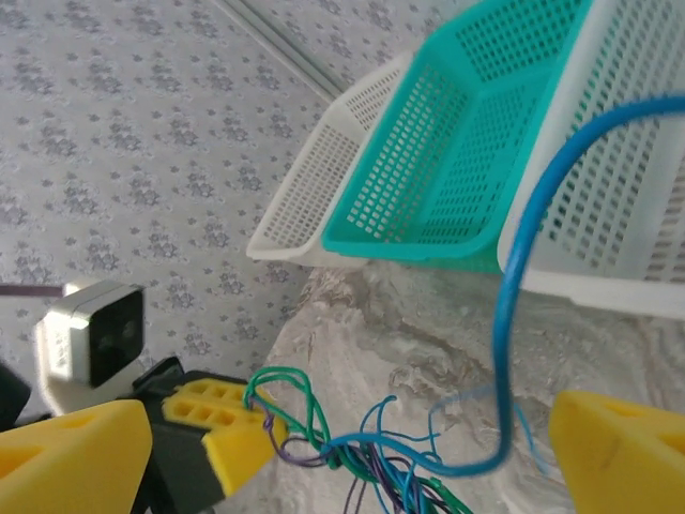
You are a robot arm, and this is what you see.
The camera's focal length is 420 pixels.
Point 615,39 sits 32.5 centimetres from the camera.
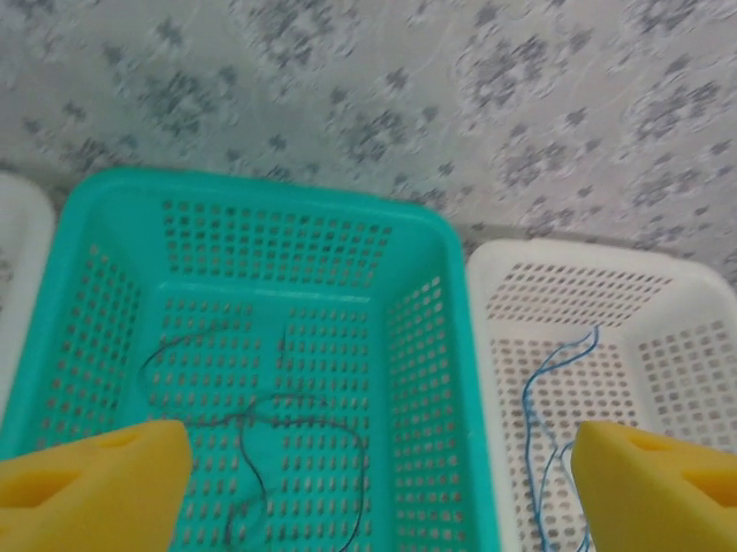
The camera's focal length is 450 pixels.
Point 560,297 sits 40.8 centimetres from the camera.
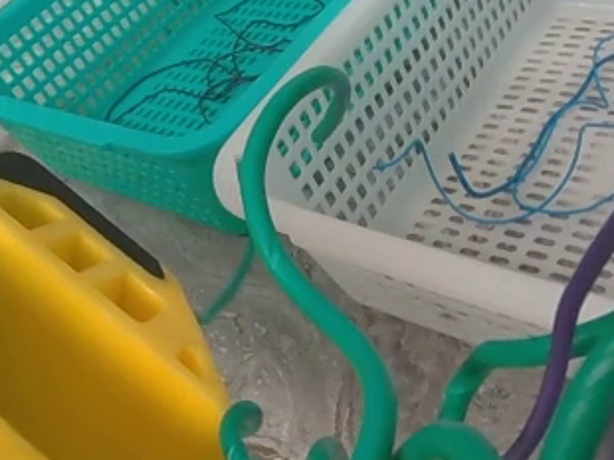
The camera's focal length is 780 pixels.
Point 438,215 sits 43.0 centimetres from the camera.
